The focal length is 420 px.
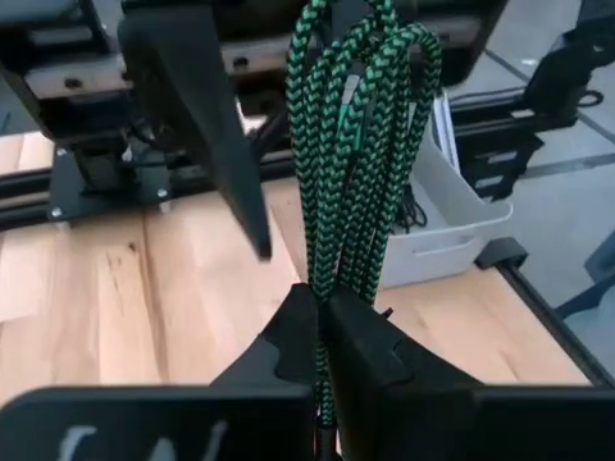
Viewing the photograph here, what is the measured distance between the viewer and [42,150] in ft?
1.611

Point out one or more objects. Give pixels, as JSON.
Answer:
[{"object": "green cable", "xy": [351, 142]}]

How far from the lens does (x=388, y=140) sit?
9.5cm

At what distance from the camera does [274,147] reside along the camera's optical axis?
507 mm

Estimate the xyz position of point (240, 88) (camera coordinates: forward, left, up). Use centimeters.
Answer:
(17.4, 2.9, 6.0)

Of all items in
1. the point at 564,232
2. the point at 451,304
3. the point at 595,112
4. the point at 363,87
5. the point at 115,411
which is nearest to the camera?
the point at 115,411

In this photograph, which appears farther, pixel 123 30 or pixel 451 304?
pixel 451 304

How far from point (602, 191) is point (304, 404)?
2328 millimetres

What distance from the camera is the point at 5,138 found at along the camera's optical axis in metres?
0.504

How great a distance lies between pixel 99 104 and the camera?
0.543 ft

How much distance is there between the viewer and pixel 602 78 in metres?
2.731

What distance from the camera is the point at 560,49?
55.6 cm

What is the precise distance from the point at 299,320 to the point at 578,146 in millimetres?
2559

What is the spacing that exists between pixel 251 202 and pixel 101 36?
84 millimetres

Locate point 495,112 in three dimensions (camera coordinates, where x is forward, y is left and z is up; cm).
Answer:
(60.9, -26.8, 17.0)

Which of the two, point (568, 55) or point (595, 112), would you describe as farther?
point (595, 112)

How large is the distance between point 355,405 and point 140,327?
12.75 inches

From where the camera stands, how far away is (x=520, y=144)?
60.1 centimetres
